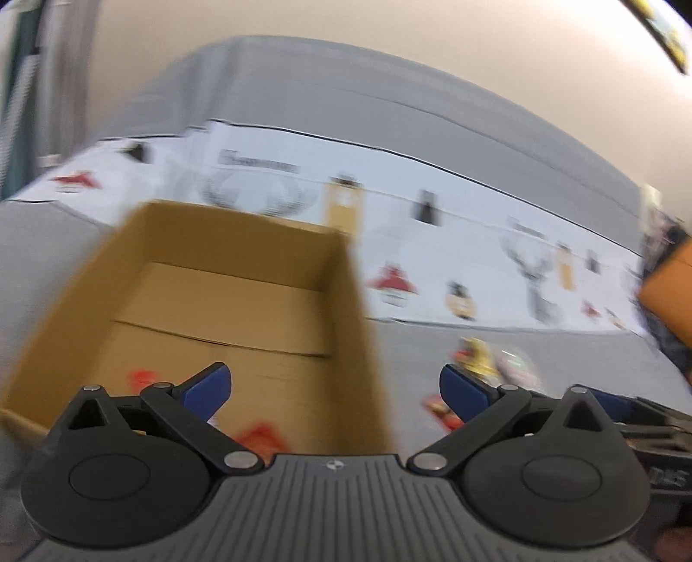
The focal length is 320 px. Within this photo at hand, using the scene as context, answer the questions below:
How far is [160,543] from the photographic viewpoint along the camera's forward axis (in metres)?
0.035

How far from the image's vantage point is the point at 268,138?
51.2 cm

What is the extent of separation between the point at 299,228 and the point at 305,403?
0.223m

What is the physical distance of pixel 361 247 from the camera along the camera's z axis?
0.537 metres

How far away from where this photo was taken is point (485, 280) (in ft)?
1.973

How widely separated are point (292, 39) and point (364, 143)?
311 mm

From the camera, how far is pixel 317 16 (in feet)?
1.882

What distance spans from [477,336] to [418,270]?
0.159 meters

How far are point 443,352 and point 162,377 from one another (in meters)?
0.394

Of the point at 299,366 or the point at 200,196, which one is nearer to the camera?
the point at 299,366

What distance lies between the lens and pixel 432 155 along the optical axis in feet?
1.938

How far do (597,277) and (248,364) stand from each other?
0.962 m

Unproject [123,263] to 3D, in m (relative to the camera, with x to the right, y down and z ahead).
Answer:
(-0.260, -0.036, 0.324)

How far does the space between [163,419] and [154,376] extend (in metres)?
0.270

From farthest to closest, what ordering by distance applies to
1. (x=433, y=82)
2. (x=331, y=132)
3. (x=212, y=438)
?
(x=433, y=82) > (x=331, y=132) > (x=212, y=438)

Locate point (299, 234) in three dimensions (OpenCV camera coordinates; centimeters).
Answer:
(-5.4, -7.9, 42.2)

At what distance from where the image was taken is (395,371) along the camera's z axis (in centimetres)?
42.9

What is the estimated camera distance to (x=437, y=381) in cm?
42.7

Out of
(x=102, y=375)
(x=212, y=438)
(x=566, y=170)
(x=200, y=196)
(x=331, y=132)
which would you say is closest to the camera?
(x=212, y=438)

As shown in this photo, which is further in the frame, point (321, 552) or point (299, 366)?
point (299, 366)

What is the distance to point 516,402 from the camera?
3.25 inches

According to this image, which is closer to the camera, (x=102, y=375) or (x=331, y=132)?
(x=102, y=375)

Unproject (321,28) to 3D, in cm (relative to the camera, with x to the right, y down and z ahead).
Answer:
(-4.5, -64.9, 59.2)
